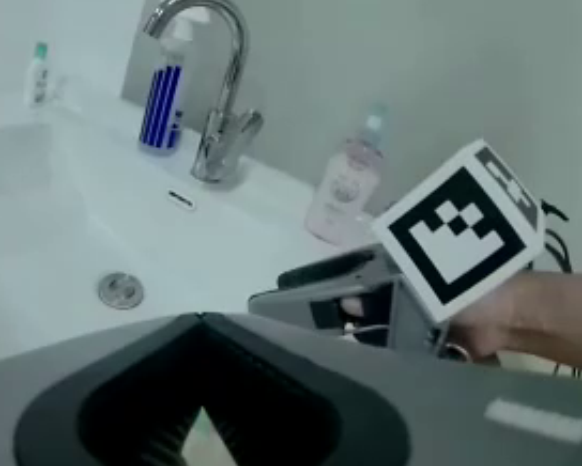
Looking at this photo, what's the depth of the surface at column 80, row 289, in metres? Measured from the camera, the surface at column 80, row 289 is 0.366 m away.
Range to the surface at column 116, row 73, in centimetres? The camera is separated from the surface at column 116, row 73 by 51.7 cm.
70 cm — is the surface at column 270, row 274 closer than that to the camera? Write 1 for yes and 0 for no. 1
